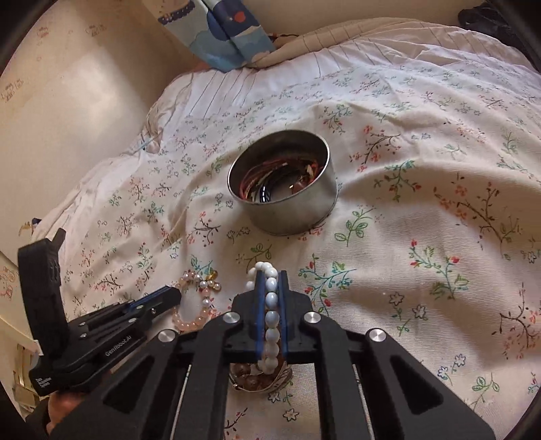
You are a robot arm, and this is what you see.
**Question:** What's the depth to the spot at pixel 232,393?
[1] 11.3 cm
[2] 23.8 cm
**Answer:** 1

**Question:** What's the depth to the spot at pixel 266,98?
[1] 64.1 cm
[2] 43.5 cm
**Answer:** 2

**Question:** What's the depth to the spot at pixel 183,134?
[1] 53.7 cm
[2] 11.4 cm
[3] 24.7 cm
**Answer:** 1

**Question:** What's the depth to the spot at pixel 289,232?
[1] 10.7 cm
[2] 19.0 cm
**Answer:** 2

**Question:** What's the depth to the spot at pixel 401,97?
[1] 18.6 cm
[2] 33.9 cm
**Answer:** 1

